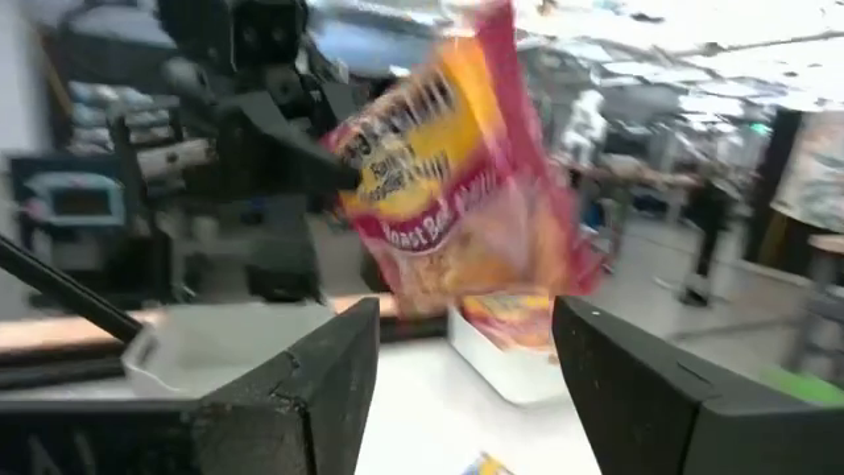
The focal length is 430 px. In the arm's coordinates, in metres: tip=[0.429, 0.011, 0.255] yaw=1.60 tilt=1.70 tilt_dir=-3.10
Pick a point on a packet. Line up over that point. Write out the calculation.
Packet: pixel (458, 210)
Where the gripper would land: below the picture
Gap right in the picture ≈ 0.005 m
Gap up in the picture ≈ 0.092 m
Picture right, in the arm's axes = (cos(yaw), sin(yaw)) = (cos(1.60), sin(1.60)) = (-0.029, 1.000)
Picture up, in the arm's axes = (-sin(yaw), cos(yaw)) = (-1.000, -0.029)
Move = gap right × picture right + gap up × picture up = 0.005 × (-0.029, 1.000) + 0.092 × (-1.000, -0.029) = (-0.092, 0.002) m
Goal = tip + move = (0.429, 0.011) + (-0.092, 0.002) = (0.337, 0.013) m
Distance to move = √((-0.092)² + 0.002²) = 0.092 m
Lined up to begin with (within 0.02 m)? 0.092 ≥ 0.02, so no
